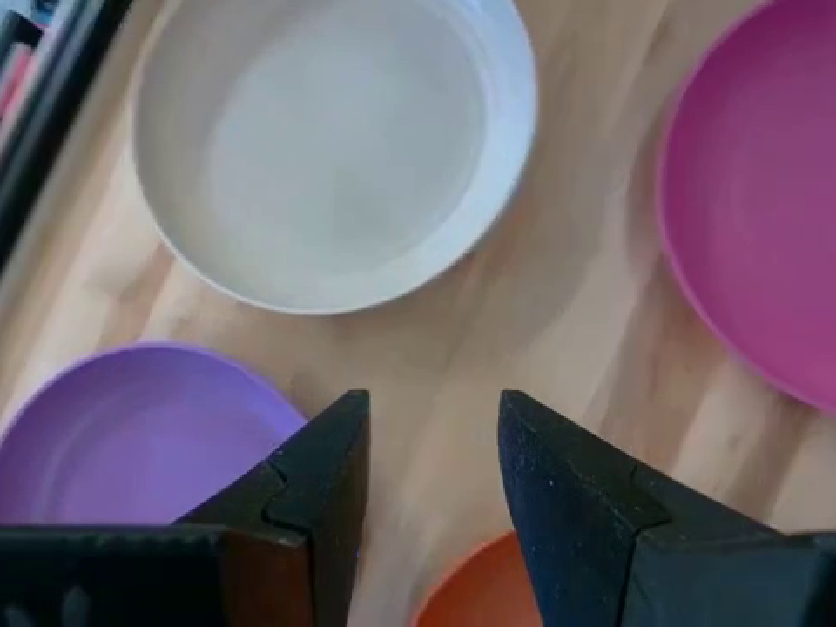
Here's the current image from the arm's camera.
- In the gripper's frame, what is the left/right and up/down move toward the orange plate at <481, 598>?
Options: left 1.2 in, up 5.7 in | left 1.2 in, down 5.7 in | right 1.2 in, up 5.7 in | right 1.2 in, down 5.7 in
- right 1.2 in, down 5.7 in
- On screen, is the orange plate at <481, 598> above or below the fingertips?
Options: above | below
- below
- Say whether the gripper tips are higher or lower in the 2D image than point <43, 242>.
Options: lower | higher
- lower
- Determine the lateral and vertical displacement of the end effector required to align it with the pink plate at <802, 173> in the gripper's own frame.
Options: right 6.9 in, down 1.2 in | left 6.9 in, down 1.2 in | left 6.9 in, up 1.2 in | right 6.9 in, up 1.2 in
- right 6.9 in, up 1.2 in
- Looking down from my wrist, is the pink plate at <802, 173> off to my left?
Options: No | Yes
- No
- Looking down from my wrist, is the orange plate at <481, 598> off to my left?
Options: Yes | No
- No
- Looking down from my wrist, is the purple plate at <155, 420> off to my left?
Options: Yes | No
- Yes
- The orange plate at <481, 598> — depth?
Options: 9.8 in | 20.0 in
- 9.8 in
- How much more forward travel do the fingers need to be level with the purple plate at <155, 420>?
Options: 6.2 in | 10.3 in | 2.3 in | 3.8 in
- 6.2 in
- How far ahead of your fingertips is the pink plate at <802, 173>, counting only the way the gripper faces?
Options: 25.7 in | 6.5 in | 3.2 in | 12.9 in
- 6.5 in
